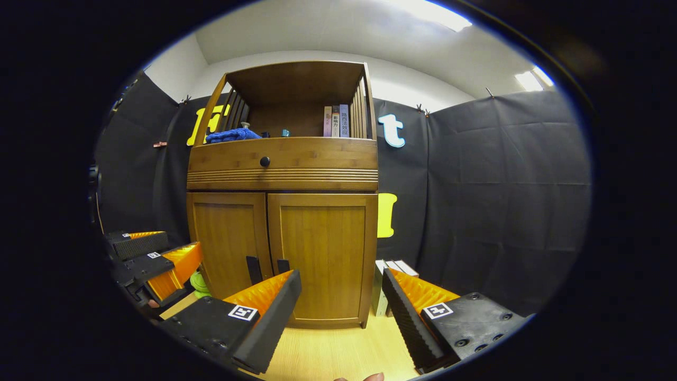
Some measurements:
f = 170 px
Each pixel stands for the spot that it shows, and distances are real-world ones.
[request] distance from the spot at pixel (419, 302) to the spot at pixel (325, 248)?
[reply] about 34.6 cm
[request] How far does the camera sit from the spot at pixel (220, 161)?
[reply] about 36.7 cm
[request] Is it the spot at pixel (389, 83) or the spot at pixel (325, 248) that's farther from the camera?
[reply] the spot at pixel (389, 83)
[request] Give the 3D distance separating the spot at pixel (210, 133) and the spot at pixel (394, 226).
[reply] about 132.9 cm
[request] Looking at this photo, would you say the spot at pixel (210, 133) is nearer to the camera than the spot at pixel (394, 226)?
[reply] yes
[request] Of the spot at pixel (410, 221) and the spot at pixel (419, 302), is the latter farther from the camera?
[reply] no
